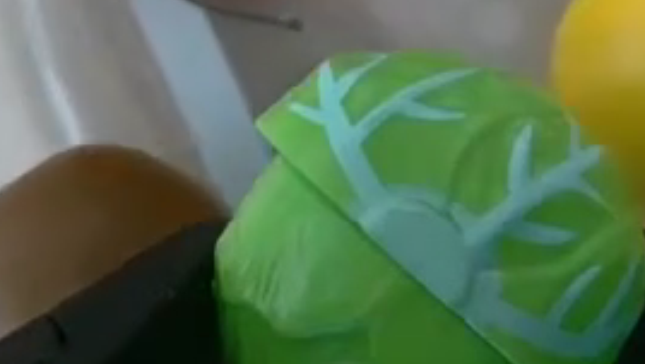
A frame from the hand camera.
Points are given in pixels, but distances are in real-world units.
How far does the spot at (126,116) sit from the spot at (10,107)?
2.3 cm

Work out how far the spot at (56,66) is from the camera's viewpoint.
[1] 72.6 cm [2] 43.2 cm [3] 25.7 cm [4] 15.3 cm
[4] 15.3 cm

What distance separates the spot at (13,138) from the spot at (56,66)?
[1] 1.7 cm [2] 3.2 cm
[1] 1.7 cm

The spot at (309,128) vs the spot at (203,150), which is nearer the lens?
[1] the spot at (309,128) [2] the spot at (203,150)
[1] the spot at (309,128)

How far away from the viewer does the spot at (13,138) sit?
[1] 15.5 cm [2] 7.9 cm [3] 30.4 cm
[1] 15.5 cm

